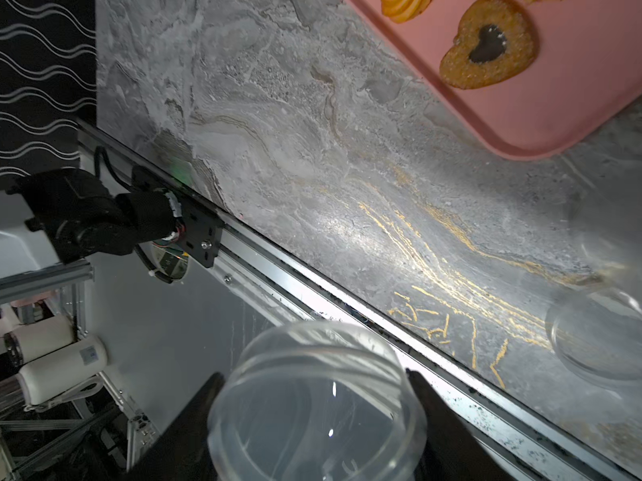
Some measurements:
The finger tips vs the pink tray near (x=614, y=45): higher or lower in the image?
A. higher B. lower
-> B.
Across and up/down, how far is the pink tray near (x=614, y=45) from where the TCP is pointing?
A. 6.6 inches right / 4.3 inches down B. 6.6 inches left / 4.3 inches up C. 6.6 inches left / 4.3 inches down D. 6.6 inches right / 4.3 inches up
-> D.
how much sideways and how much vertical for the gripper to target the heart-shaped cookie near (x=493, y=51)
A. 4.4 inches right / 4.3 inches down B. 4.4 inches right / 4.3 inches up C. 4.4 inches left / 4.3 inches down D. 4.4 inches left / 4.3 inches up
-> B.
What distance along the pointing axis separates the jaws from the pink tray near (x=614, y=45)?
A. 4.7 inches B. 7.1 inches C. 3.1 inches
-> A.
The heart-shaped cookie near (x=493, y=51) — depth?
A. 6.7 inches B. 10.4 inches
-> A.
